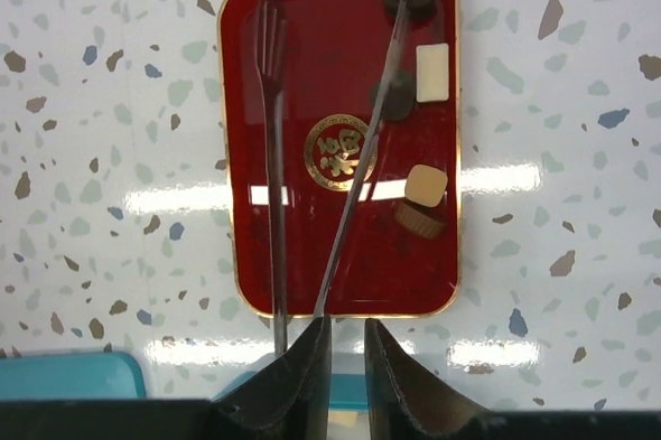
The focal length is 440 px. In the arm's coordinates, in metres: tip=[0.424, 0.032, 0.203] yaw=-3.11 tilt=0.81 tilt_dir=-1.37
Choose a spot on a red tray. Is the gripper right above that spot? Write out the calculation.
Red tray: at (392, 273)
Spot straight below the gripper: (392, 279)
Gap right in the picture ≈ 0.000 m
Gap up in the picture ≈ 0.004 m
Picture right, in the arm's axes = (cos(yaw), sin(yaw)) = (cos(-3.11), sin(-3.11)) = (-1.000, -0.032)
Picture up, in the arm's axes = (-sin(yaw), cos(yaw)) = (0.032, -1.000)
Move = gap right × picture right + gap up × picture up = 0.000 × (-1.000, -0.032) + 0.004 × (0.032, -1.000) = (0.000, -0.004) m
Target = tip + move = (0.424, 0.032) + (0.000, -0.004) = (0.424, 0.028) m
Distance to move = √(0.000² + (-0.004)²) = 0.004 m
Lined up (within 0.02 m)? 0.004 < 0.02, so yes
